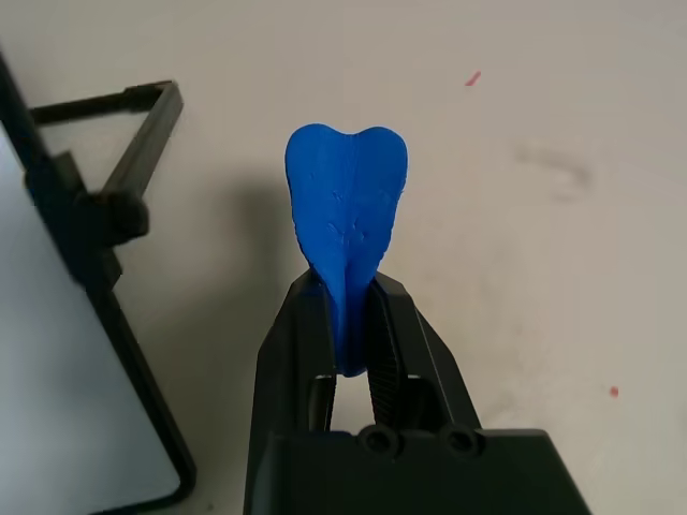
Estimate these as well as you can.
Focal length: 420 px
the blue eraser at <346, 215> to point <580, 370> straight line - 144 mm
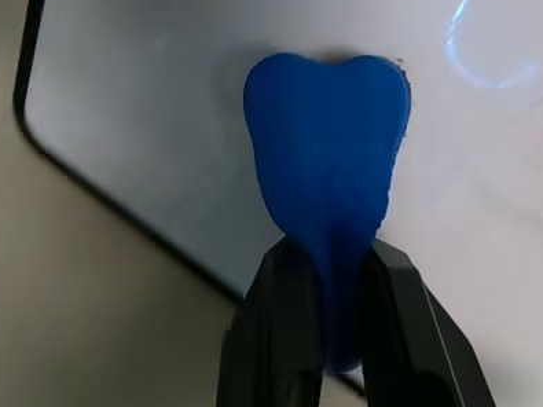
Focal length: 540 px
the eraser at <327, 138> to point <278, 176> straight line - 13 mm
